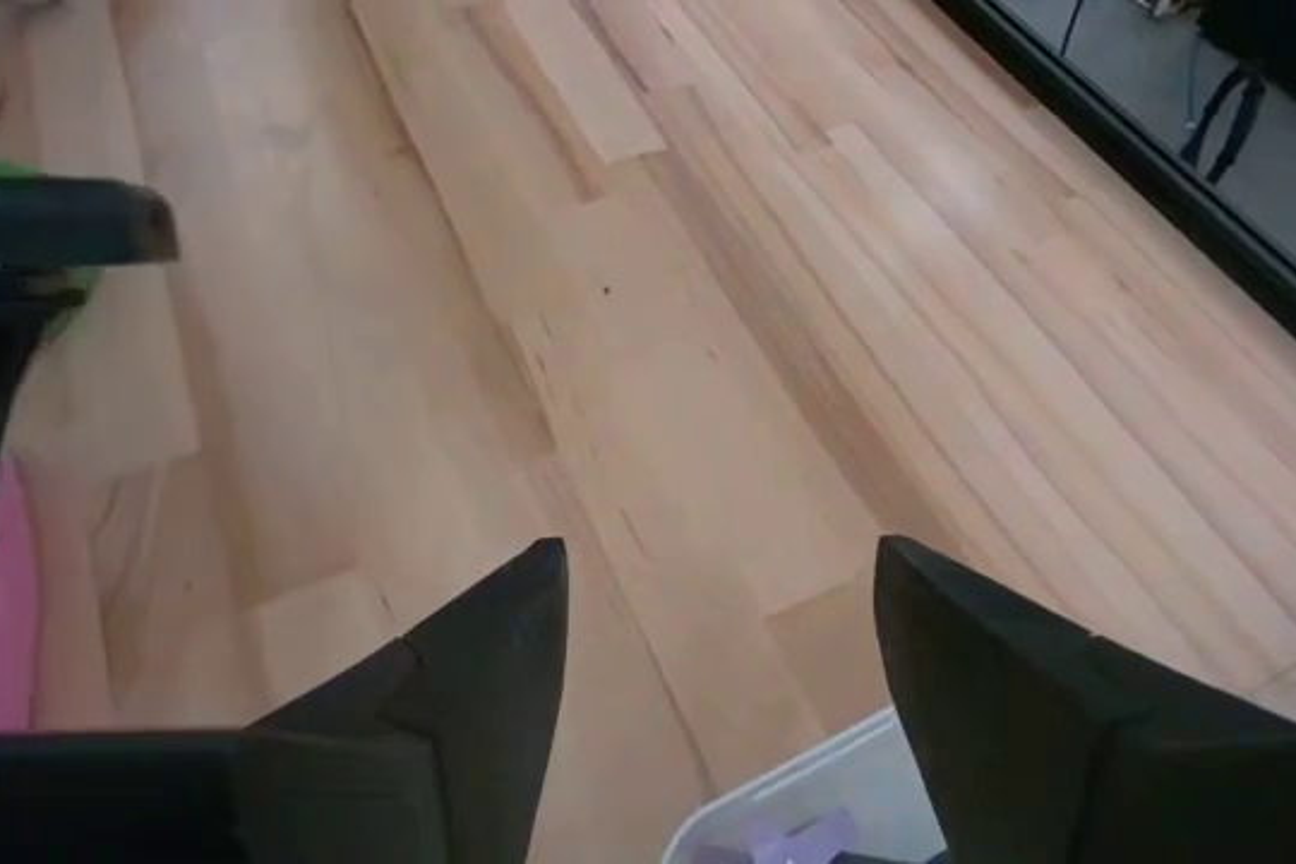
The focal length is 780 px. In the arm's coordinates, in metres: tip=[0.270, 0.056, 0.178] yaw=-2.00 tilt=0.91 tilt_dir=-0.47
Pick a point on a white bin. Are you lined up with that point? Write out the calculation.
White bin: pixel (858, 771)
Going straight down, the gripper lands at: (658, 779)
Offset right in the picture ≈ 0.057 m
Offset up in the picture ≈ -0.005 m
Picture right, in the arm's axes = (cos(yaw), sin(yaw)) = (cos(-2.00), sin(-2.00)) = (-0.416, -0.909)
Picture up, in the arm's axes = (-sin(yaw), cos(yaw)) = (0.909, -0.416)
Move = offset right × picture right + offset up × picture up = 0.057 × (-0.416, -0.909) + (-0.005) × (0.909, -0.416) = (-0.028, -0.050) m
Goal = tip + move = (0.270, 0.056) + (-0.028, -0.050) = (0.242, 0.006) m
Length of the move = √((-0.028)² + (-0.050)²) = 0.057 m
Lined up (within 0.02 m)? 0.057 ≥ 0.02, so no
